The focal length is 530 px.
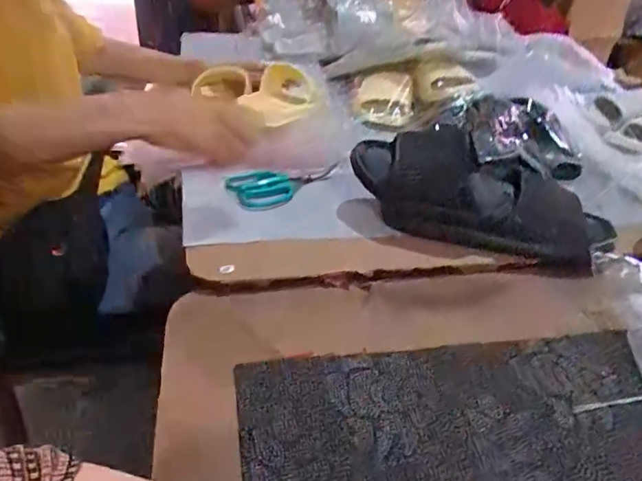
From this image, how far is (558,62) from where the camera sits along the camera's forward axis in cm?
138.1

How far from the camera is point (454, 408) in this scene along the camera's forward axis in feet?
1.39

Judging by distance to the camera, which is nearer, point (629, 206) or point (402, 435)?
point (402, 435)

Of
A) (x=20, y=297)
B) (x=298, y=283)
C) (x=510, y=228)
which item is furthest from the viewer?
(x=20, y=297)

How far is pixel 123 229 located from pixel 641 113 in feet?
2.90

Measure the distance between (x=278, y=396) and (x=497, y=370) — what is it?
0.19 metres

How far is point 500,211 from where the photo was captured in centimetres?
60.9

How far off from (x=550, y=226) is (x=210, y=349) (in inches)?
15.88

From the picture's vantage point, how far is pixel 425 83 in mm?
902

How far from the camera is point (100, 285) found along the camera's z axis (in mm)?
894

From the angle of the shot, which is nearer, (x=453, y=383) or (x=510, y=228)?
(x=453, y=383)

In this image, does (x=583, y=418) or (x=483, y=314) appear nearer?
(x=583, y=418)

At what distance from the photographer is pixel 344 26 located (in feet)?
3.12

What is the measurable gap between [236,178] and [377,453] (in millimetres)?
409

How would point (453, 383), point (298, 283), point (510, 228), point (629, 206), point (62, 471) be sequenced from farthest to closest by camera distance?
point (629, 206)
point (510, 228)
point (298, 283)
point (453, 383)
point (62, 471)

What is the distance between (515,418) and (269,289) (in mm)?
257

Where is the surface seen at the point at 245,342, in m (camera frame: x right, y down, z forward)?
(-0.079, 0.108, 0.556)

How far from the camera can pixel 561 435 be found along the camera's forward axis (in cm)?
41.1

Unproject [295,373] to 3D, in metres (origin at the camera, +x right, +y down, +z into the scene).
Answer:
(-0.021, 0.110, 0.434)

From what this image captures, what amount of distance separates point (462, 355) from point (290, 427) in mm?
170

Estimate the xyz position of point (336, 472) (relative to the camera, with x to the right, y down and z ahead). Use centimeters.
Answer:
(1.1, 16.6, 37.7)

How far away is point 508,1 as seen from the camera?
222.5cm

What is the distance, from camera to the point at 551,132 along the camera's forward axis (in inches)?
30.26
